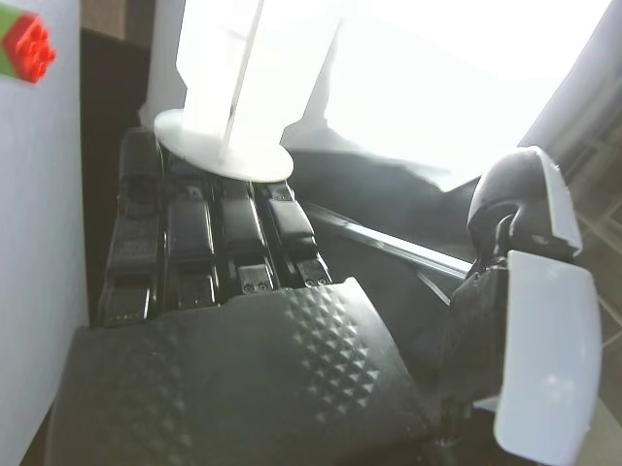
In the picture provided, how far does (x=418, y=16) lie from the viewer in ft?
1.532
